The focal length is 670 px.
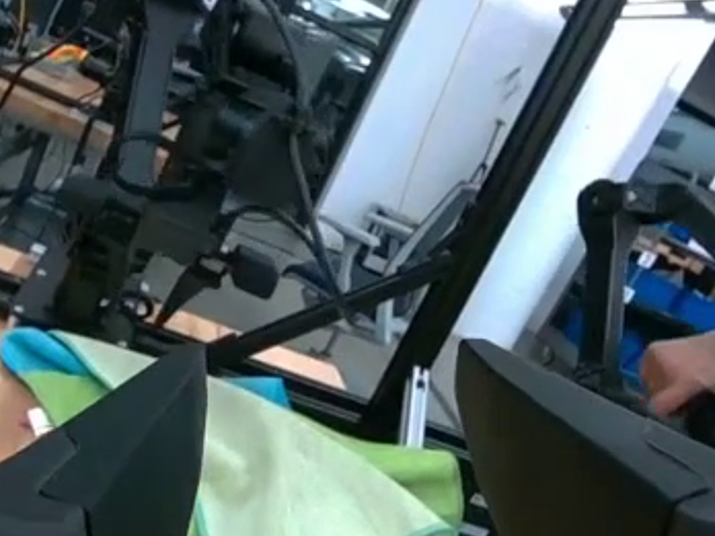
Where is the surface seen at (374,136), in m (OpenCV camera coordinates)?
(0.108, -0.949, 4.845)

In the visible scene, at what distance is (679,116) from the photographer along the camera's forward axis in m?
5.070

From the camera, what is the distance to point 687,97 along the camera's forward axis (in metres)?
5.035

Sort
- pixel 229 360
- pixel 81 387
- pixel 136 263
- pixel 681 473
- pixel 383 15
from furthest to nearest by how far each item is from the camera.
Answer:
pixel 383 15, pixel 229 360, pixel 136 263, pixel 81 387, pixel 681 473

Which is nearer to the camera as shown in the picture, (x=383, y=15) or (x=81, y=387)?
(x=81, y=387)

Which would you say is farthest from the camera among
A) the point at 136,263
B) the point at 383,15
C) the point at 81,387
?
the point at 383,15

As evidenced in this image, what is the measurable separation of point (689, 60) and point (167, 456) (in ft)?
16.927

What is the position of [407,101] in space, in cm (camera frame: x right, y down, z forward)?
(34.0, -118.6, 480.6)

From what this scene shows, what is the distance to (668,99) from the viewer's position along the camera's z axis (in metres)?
4.634

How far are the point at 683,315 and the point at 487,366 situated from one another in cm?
505.5

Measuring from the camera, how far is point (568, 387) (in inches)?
3.53

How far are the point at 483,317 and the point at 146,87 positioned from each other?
14.717 feet

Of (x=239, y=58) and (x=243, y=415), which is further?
(x=243, y=415)

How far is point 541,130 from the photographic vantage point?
71.6cm

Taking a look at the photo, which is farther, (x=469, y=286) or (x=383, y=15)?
(x=383, y=15)

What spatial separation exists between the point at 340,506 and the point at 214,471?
11.0 centimetres

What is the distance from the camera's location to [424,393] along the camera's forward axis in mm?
756

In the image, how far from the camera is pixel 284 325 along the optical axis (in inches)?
27.96

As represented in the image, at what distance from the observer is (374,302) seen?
2.388 feet

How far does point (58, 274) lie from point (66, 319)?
0.090m

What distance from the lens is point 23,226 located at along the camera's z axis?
2.512 metres

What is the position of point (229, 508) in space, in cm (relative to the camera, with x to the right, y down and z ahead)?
(-10.0, 18.6, 50.8)
